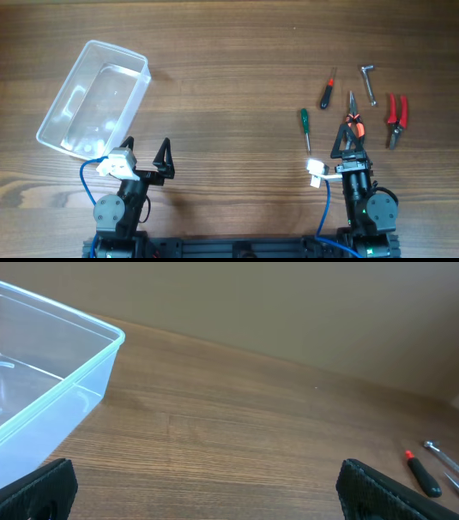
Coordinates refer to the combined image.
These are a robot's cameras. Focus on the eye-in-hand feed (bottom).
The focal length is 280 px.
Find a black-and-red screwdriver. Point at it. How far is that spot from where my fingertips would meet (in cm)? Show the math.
Where the fingertips would meet: pixel (206, 473), depth ≈ 9.5 cm
Black-and-red screwdriver: pixel (423, 473), depth ≈ 45.5 cm
Forward = object depth - fingertip depth = 45.5 - 9.5 = 36.0 cm
Right of the fingertips ≈ 35.6 cm
Down from the fingertips ≈ 12.9 cm
Distance = √(forward² + right² + down²) = √(36.0² + 35.6² + 12.9²) = 52.2 cm
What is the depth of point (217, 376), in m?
0.52
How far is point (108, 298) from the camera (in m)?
0.56
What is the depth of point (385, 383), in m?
0.81
